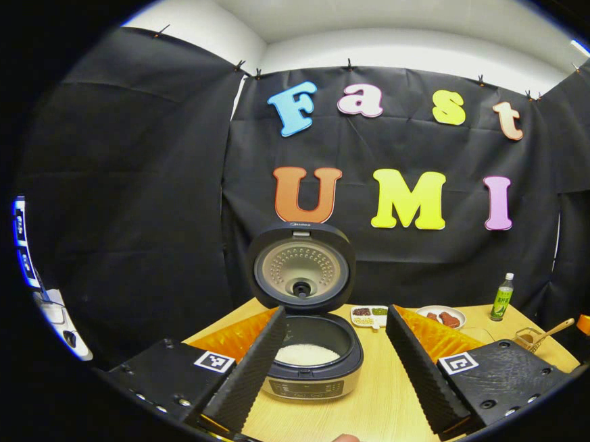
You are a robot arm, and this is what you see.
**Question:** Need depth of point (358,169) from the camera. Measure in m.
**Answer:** Approximately 0.908 m

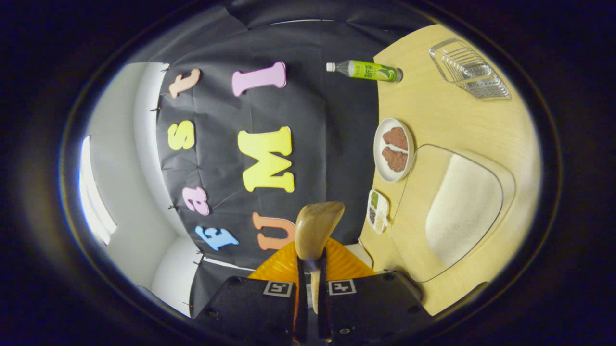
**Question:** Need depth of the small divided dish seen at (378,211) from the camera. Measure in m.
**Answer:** Approximately 0.601 m

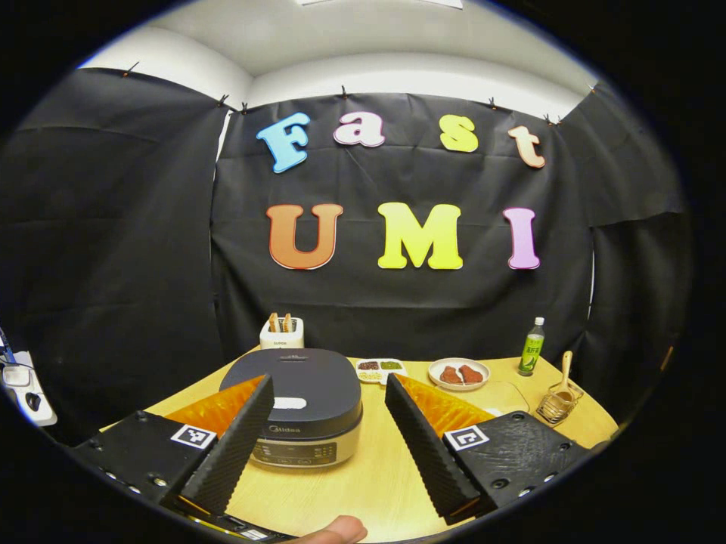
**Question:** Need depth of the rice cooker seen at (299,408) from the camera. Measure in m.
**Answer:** Approximately 0.253 m

